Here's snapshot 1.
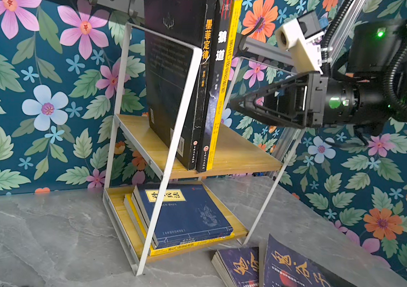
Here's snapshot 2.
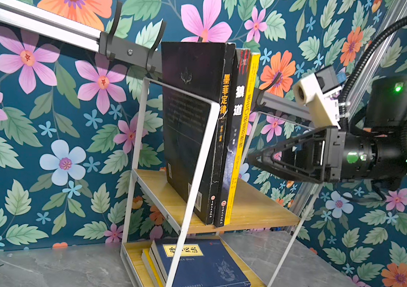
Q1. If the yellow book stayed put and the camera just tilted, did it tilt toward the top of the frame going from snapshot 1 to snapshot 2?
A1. yes

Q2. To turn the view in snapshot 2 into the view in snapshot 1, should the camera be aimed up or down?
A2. down

